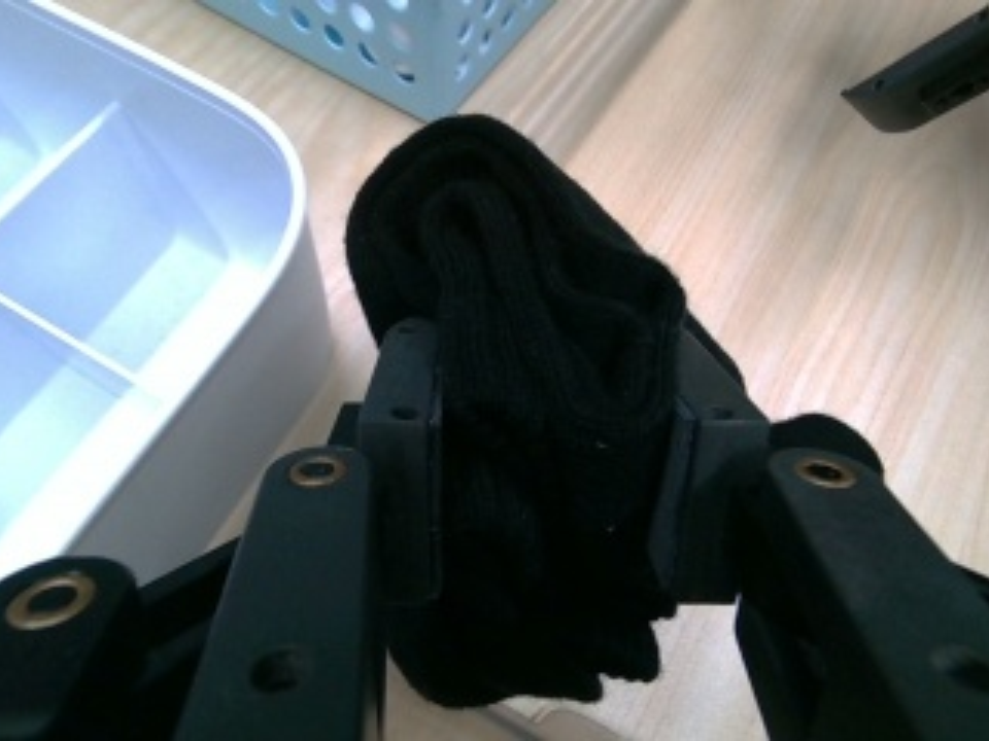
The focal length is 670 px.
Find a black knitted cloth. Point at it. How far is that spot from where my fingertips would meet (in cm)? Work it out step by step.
Where the fingertips would meet: at (547, 382), depth ≈ 11.2 cm
Black knitted cloth: at (489, 254), depth ≈ 8.8 cm
Ahead = object depth − fingertip depth = 8.8 − 11.2 = -2.4 cm
Right of the fingertips ≈ -1.0 cm
Down from the fingertips ≈ -1.7 cm
Distance = √(ahead² + right² + down²) = √((-2.4)² + (-1.0)² + (-1.7)²) = 3.1 cm
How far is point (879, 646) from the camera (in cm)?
5.0
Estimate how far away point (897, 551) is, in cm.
6.0
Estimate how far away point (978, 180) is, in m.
0.256
